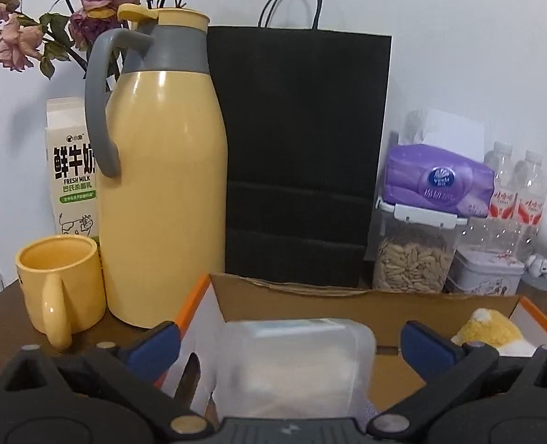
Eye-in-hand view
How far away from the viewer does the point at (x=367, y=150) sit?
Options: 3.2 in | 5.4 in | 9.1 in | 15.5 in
15.5 in
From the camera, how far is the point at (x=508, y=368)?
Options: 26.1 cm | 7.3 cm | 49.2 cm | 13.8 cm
7.3 cm
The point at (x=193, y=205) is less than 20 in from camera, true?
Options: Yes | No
Yes
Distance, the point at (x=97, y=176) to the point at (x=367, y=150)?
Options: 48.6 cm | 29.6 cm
29.6 cm
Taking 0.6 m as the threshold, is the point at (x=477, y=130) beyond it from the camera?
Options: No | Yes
No
